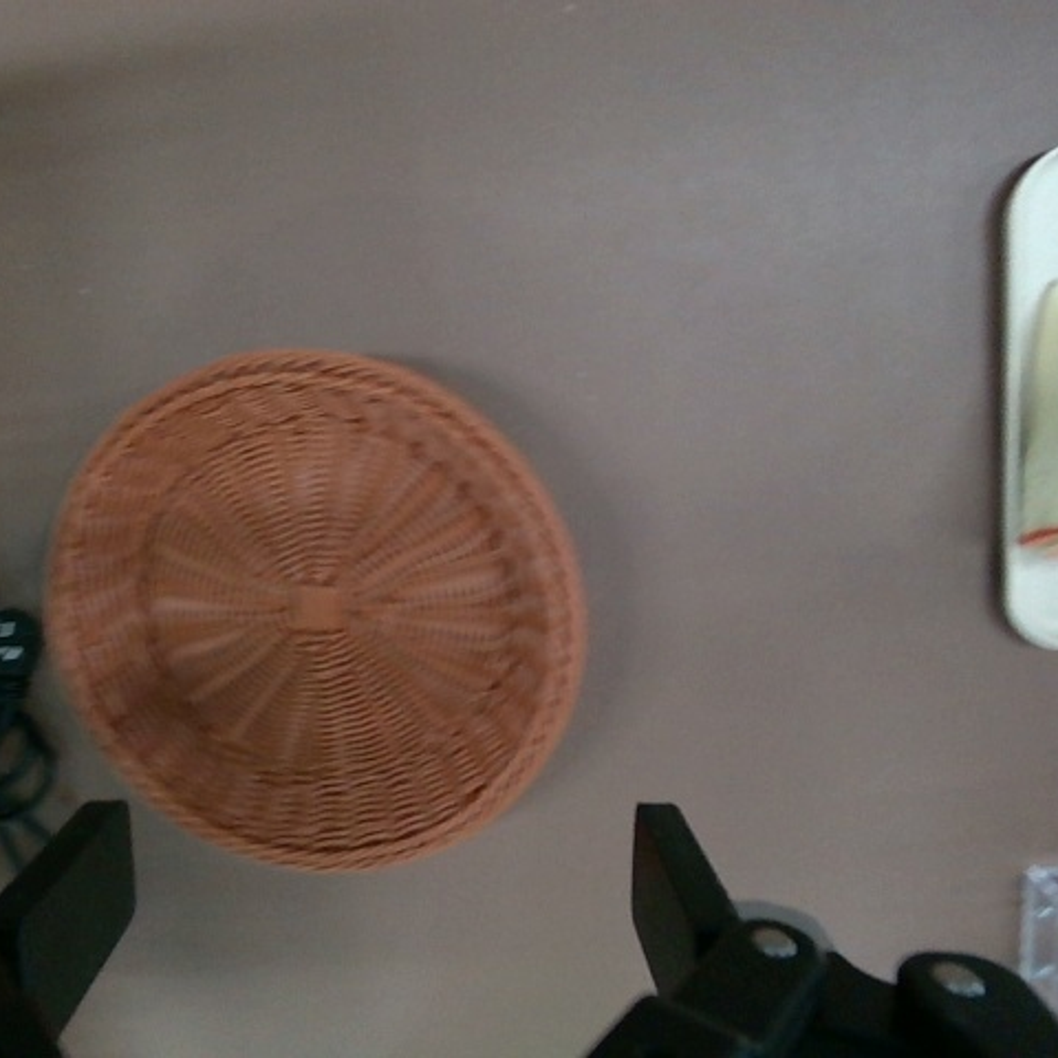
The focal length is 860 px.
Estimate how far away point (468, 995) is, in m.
0.570
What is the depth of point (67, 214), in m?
0.477
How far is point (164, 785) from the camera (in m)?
0.496
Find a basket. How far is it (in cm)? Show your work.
Location: (318, 600)
Opposite edges: (174, 382), (459, 838)
Size in the image = sqrt((459 - 174)^2 + (838 - 382)^2) = 538 px
Actual size ≈ 29.0 cm
Depth = focal length * actual size / size in the image = 860 * 29.0 / 538 = 46.4 cm
